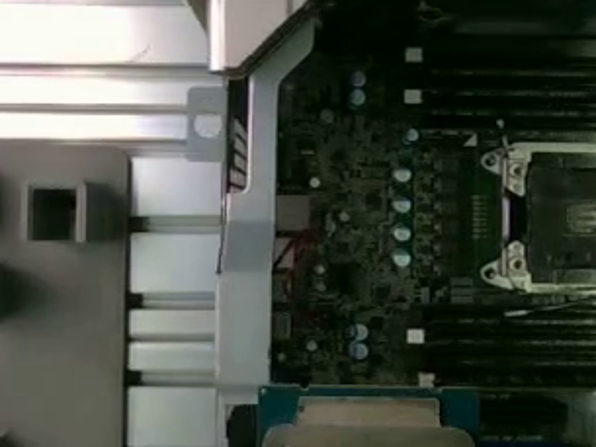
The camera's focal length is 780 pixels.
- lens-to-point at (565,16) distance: 352 mm.
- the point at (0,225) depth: 401 mm.
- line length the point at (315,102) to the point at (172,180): 86 mm.
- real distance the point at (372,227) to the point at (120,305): 135 mm.
